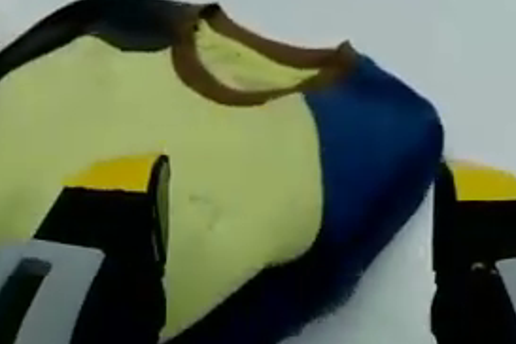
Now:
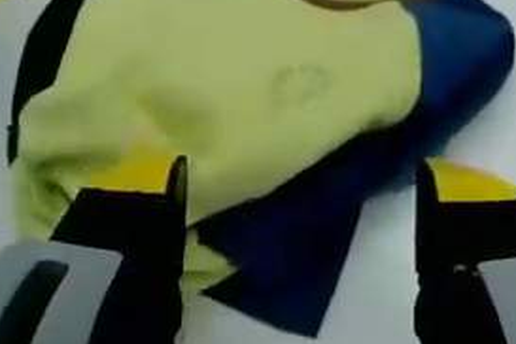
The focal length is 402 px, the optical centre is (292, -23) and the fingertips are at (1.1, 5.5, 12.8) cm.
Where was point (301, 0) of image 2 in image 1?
[199, 95]
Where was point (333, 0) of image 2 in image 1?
[234, 92]
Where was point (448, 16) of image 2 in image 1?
[366, 108]
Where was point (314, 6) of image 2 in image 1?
[214, 102]
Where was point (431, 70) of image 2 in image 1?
[337, 185]
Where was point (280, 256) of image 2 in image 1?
out of view
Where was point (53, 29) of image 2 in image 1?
out of view
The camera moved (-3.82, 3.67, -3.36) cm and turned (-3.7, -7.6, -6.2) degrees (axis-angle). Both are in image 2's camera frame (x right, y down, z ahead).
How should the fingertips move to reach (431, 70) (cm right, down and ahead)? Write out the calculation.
Match in image 1: (337, 185)
Lens distortion: too large to triangulate
Estimated depth ≈ 18.6 cm
Right of the camera ≈ 6.9 cm
Down from the camera ≈ 4.6 cm
From the fingertips = (right, down, depth) - fingertips = (6.9, 4.6, 18.6) - (1.1, 5.5, 12.8) = (5.8, -0.9, 5.8) cm
Is that point where the fingertips would close? no
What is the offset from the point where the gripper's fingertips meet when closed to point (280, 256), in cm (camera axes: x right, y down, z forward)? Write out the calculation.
Match in image 1: out of view, so can't triangulate
Estimated depth ≈ 13.7 cm
Right of the camera ≈ -0.5 cm
Down from the camera ≈ 11.5 cm
From the fingertips = (right, down, depth) - fingertips = (-0.5, 11.5, 13.7) - (1.1, 5.5, 12.8) = (-1.6, 6.0, 0.9) cm
Is that point where the fingertips would close? no
